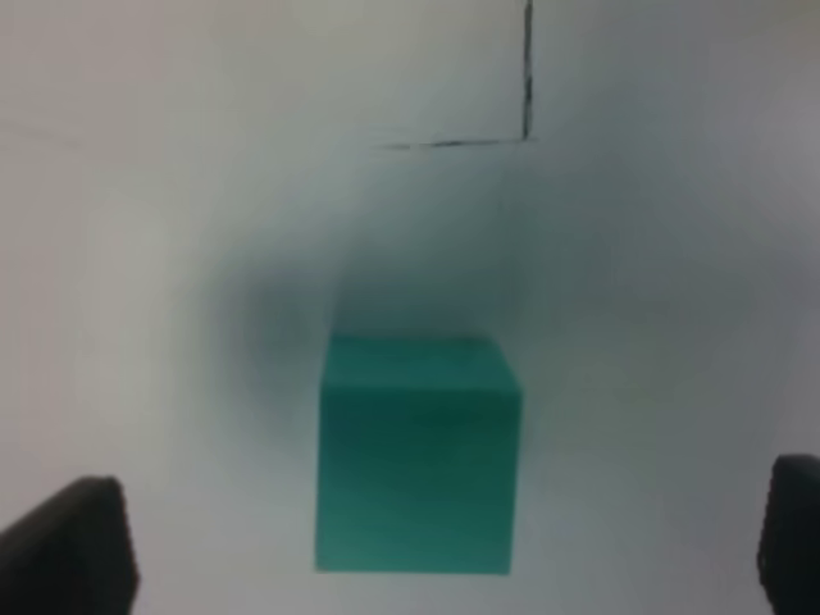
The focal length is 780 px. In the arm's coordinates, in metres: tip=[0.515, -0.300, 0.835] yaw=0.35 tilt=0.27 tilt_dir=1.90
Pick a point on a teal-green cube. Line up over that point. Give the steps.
Teal-green cube: at (419, 419)
Going straight down, the gripper lands at: (420, 451)
Error right in the picture ≈ 0.000 m
Error up in the picture ≈ 0.006 m
Picture right, in the arm's axes = (cos(yaw), sin(yaw)) = (cos(0.35), sin(0.35)) = (0.939, 0.343)
Picture up, in the arm's axes = (-sin(yaw), cos(yaw)) = (-0.343, 0.939)
Move = error right × picture right + error up × picture up = 0.000 × (0.939, 0.343) + 0.006 × (-0.343, 0.939) = (-0.002, 0.006) m
Goal = tip + move = (0.515, -0.300) + (-0.002, 0.006) = (0.513, -0.294) m
Length of the move = √((-0.002)² + 0.006²) = 0.006 m
Lined up before moving (within 0.02 m)? 0.006 < 0.02, so yes
